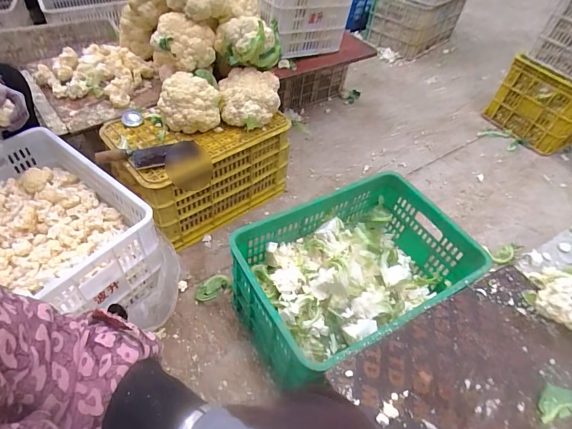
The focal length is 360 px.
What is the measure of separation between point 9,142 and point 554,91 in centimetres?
205.1

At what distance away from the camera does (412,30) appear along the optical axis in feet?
7.243

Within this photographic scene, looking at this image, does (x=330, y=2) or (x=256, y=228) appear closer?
(x=256, y=228)

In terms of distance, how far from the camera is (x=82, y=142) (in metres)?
1.481

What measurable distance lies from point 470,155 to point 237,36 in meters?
1.151

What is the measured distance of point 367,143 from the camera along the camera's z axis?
5.297ft

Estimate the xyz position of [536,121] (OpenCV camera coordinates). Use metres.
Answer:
(1.111, -0.414, 1.706)

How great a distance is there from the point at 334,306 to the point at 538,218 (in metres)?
1.020

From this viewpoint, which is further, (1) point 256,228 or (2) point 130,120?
(2) point 130,120

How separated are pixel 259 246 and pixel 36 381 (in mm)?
684

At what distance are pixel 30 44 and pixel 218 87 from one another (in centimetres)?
110.0

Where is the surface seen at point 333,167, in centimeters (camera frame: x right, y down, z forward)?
(18.9, -19.1, 148.5)

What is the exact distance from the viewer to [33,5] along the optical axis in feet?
5.895

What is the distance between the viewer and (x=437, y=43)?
2450 mm

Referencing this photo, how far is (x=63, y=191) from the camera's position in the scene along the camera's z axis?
0.963 metres

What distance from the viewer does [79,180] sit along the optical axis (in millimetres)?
1030

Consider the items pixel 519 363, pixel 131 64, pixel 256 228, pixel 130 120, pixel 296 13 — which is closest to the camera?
pixel 519 363

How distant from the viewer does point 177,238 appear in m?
1.088

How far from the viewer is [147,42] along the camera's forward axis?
4.166 feet

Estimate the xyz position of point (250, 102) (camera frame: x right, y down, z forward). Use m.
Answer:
(-0.107, -0.328, 1.053)

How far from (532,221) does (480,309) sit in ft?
2.778

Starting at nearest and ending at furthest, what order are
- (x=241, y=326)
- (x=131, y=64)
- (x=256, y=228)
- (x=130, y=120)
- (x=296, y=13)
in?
(x=256, y=228), (x=241, y=326), (x=130, y=120), (x=131, y=64), (x=296, y=13)

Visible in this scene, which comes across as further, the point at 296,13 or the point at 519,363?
the point at 296,13
